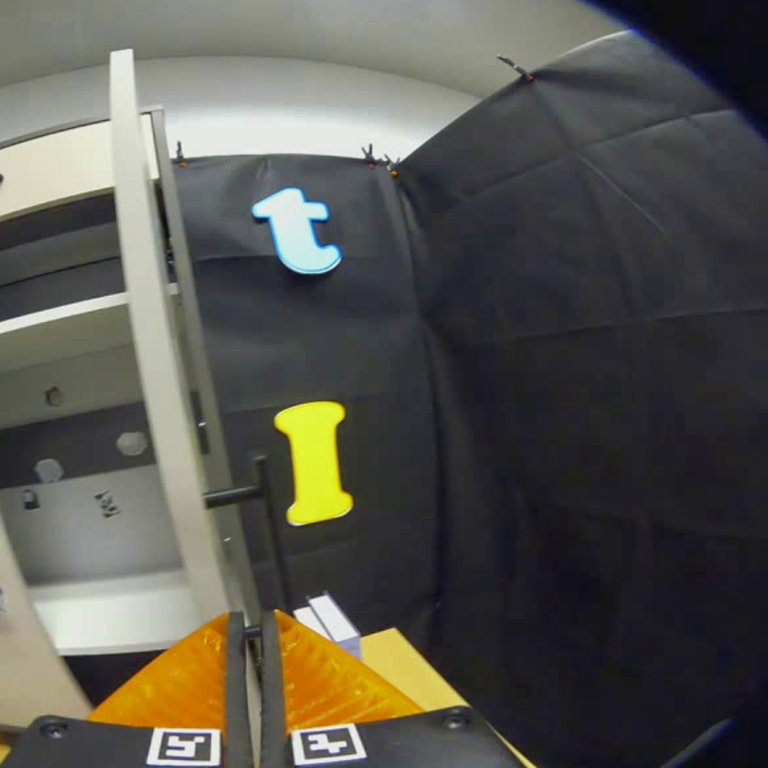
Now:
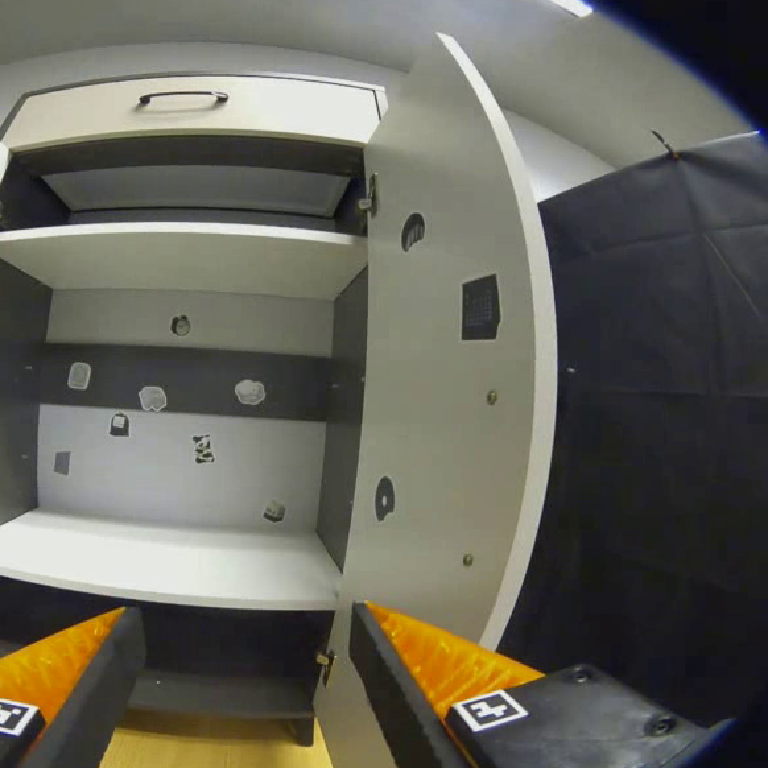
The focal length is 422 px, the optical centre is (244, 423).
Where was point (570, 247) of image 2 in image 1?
[443, 198]
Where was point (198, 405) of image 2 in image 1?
[90, 467]
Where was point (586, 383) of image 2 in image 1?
[488, 336]
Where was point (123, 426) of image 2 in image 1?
[33, 500]
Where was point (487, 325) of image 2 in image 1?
hidden
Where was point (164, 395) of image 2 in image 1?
[57, 465]
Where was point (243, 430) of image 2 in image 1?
[137, 480]
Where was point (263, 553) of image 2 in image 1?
[182, 591]
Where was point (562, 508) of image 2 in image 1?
[498, 468]
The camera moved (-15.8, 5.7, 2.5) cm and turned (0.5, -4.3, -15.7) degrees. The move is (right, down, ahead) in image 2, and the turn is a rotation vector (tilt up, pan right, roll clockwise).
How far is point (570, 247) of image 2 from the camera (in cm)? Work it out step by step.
Same point in image 1: (443, 198)
Lens distortion: too large to triangulate
Estimated depth ≈ 77.5 cm
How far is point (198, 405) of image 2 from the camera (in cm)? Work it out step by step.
Same point in image 1: (90, 467)
Lens distortion: too large to triangulate
Estimated depth ≈ 70.3 cm
